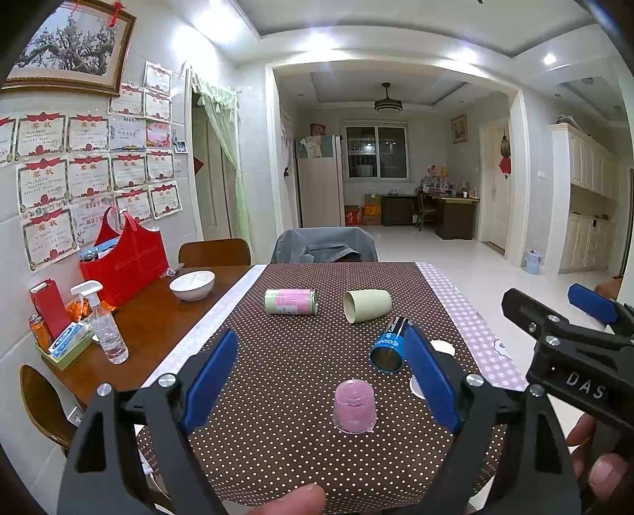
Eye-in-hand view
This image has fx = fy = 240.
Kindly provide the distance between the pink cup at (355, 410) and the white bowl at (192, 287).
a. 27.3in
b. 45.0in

a.

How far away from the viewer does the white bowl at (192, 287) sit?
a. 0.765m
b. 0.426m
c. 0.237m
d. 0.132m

a.

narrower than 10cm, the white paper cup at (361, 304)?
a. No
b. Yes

b.

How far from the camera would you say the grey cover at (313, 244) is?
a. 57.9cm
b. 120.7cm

b.

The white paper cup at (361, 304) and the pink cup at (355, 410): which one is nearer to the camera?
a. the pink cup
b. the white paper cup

a.

